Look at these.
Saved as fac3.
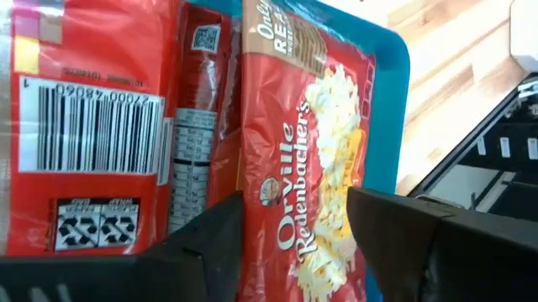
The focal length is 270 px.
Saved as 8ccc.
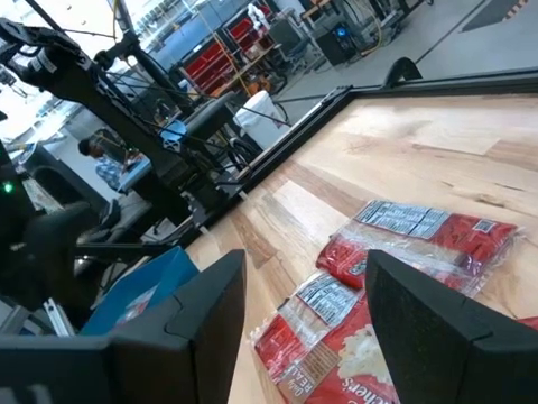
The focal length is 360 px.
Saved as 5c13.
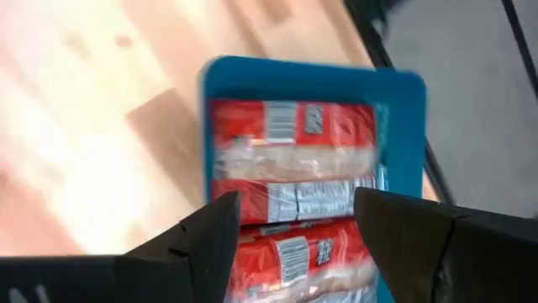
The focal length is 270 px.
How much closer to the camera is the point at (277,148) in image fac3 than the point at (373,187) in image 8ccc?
15.7 inches
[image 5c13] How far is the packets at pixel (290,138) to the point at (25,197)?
8.4 inches
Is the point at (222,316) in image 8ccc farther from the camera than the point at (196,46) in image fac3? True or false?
false
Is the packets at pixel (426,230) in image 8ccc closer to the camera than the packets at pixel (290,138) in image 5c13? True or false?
false
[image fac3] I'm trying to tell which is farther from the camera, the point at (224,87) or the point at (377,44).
the point at (377,44)
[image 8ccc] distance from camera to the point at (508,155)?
14.5 inches
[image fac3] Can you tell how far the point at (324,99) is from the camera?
4.7 inches
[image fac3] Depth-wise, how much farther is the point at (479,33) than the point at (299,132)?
9.3 inches
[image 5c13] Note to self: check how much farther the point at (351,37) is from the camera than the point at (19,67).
3.1 inches
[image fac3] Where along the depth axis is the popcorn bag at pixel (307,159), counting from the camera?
4.4 inches
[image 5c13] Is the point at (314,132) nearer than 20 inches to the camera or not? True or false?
true
